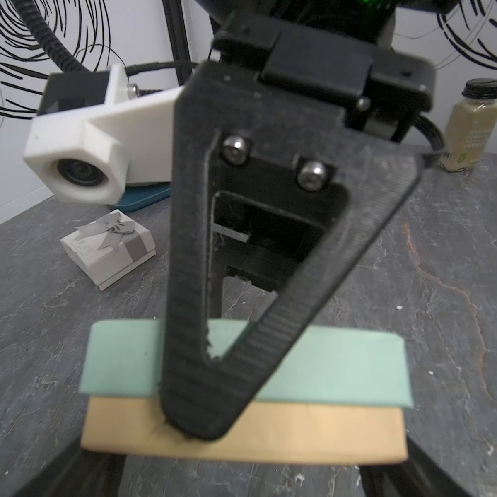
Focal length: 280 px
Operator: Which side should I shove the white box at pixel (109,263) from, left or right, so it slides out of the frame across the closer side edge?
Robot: right
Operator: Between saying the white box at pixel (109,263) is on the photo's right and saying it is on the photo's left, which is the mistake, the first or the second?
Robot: the first
